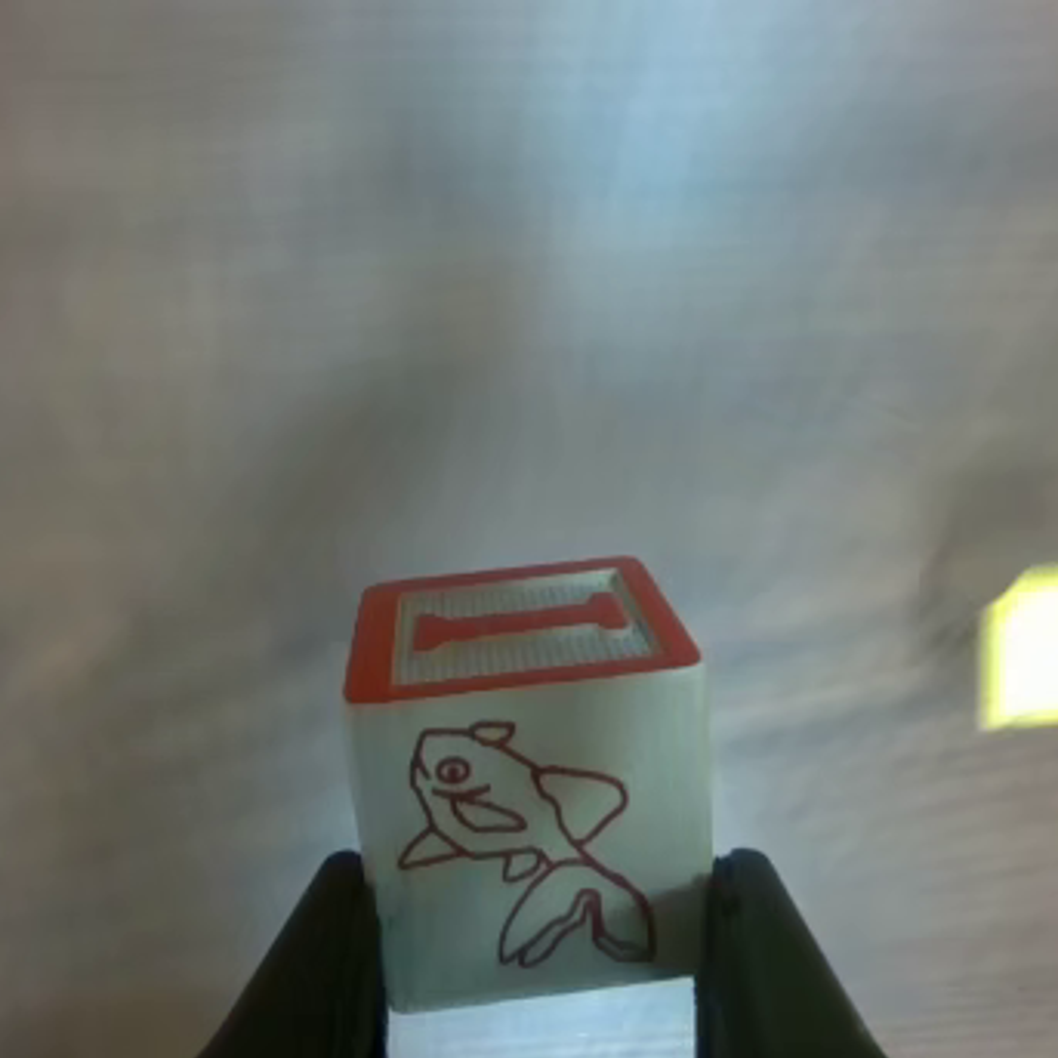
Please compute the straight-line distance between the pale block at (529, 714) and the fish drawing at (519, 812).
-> 0.9 centimetres
